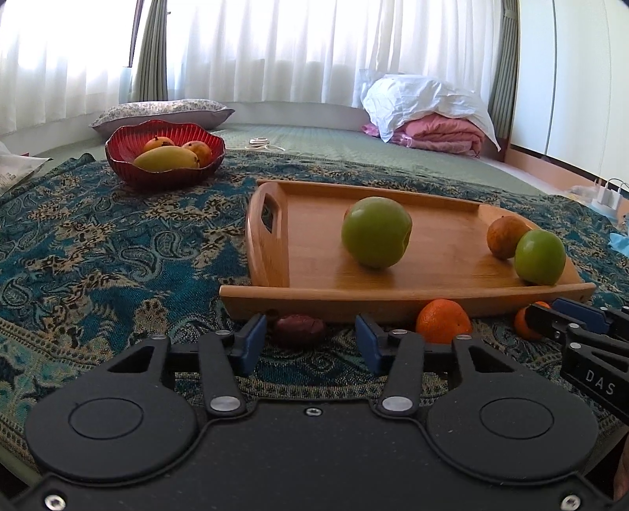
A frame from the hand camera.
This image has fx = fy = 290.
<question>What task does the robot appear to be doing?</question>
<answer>It seems to be sorting or moving fruit around a tray.</answer>
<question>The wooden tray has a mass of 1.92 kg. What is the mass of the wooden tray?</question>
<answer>The wooden tray has a mass of 1.92 kg.</answer>
<question>Compute the depth of the dark fruit at x=301, y=329 in camera coordinates.</question>
<answer>16.3 cm.</answer>
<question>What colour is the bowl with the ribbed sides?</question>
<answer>Dark red</answer>
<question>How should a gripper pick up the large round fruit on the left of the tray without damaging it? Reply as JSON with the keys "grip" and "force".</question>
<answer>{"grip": "around the widest part, from opposite sides", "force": "gentle but firm enough to stop it rolling"}</answer>
<question>Could you work out the distance between the surface at x=139, y=174 and the dark fruit at x=301, y=329?</question>
<answer>35.6 cm.</answer>
